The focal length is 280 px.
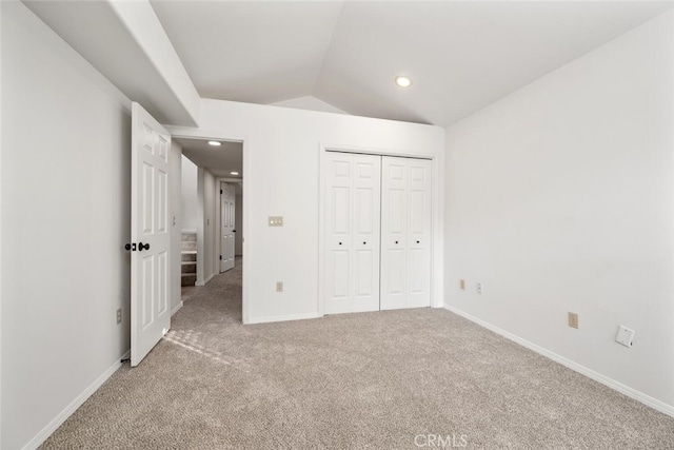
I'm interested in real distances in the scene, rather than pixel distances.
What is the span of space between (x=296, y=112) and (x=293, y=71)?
484 millimetres

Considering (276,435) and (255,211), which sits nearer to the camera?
(276,435)

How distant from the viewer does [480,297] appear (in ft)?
9.58

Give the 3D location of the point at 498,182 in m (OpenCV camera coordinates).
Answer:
(1.59, -0.41, 2.71)

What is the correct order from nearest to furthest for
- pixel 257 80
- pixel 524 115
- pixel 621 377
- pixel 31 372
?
1. pixel 31 372
2. pixel 621 377
3. pixel 524 115
4. pixel 257 80

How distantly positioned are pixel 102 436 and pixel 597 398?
2.75 m

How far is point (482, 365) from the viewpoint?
80.9 inches

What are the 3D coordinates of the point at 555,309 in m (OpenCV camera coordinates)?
(1.73, 0.67, 2.18)

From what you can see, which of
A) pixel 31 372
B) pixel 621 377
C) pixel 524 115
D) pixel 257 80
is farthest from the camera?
pixel 257 80

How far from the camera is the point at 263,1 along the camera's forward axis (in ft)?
6.31

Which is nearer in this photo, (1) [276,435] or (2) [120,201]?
(1) [276,435]

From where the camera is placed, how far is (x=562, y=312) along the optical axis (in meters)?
2.13

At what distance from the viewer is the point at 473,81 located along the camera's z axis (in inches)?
101

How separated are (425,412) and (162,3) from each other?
9.53 feet

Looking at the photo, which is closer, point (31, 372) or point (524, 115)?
point (31, 372)

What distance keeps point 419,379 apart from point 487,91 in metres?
2.61

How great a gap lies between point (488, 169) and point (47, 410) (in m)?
3.66

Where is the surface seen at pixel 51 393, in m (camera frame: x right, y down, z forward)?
(-1.44, 0.85, 1.39)

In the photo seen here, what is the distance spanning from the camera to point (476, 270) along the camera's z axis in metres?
2.99

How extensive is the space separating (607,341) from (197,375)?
278cm

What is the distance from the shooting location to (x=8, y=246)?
1.18 m

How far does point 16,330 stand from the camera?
1.21 meters

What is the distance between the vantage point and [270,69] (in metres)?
2.88
